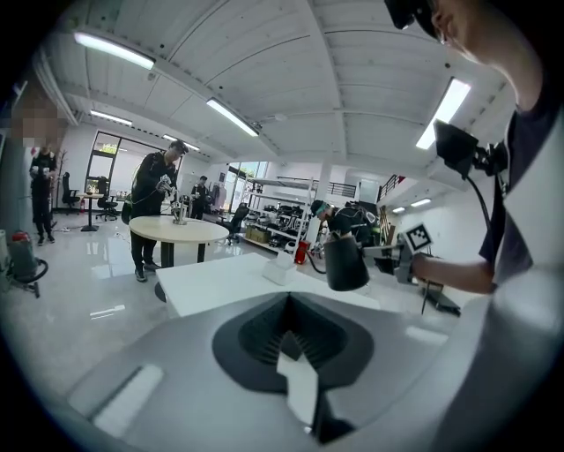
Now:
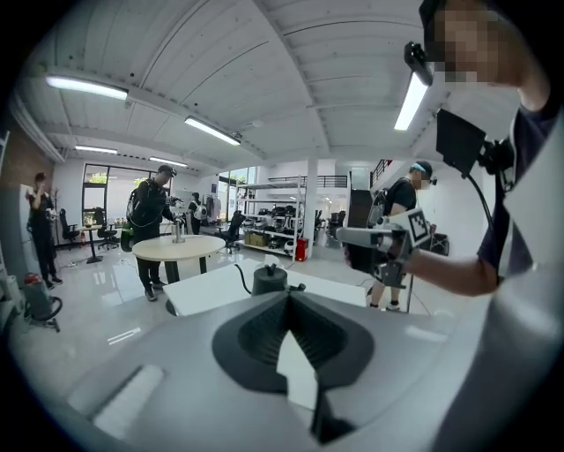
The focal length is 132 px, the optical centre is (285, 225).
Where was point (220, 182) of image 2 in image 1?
[229, 172]
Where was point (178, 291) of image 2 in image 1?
[172, 278]
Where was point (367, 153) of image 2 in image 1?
[383, 166]
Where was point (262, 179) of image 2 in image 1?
[271, 176]
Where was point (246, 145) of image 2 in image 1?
[263, 138]
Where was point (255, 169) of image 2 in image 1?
[265, 165]
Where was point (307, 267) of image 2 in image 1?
[306, 270]
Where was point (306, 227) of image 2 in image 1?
[310, 230]
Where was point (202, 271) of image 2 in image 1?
[199, 259]
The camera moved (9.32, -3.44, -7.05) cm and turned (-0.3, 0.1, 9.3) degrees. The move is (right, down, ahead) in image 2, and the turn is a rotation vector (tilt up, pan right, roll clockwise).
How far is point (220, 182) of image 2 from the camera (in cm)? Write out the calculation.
Same point in image 1: (229, 172)
Lens distortion: small
With the camera's turn undone = (229, 172) rotated by (0.3, -0.1, -9.3) degrees = (221, 181)
Disparity in x = 221 − 220 = 1 px, too small to triangulate
Depth by eye ≈ 514.9 cm
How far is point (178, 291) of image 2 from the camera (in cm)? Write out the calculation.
Same point in image 1: (172, 278)
Lens distortion: too large to triangulate
Depth by eye ≈ 45.3 cm
